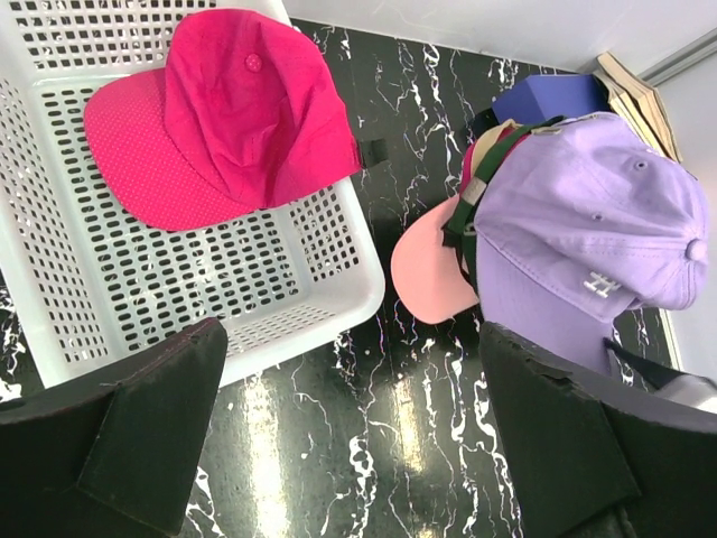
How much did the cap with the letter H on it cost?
The photo can't tell me what that cap cost.
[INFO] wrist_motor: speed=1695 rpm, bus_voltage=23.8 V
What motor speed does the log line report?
1695 rpm
What is the distance between the camera and the point at x=25, y=218 in inches? No need to be exact. Tell me briefly.
Estimated at 12 inches.
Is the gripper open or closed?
The gripper is open, with a wide gap between its fingers.
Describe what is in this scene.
A white perforated plastic basket holding a bright pink cap sits on a dark, marble-patterned surface. To the right is a pile of caps with a light purple one on top, next to a blue box-like object and what look like books. Two dark gripper fingers reach in from the bottom of the view.
Verify: the point at x=574, y=419 has smaller depth from the camera than the point at x=35, y=353.
Yes
How far does the point at x=490, y=196 lie from the point of view of this shot in inches? No need to be exact. Answer in a sentence.
The point at x=490, y=196 sits about 14 inches away.
How much distance separates the camera from the magenta fabric cap @ x=224, y=111 in inches? No need to be exact. Tell me briefly.
Estimated at 17 inches.
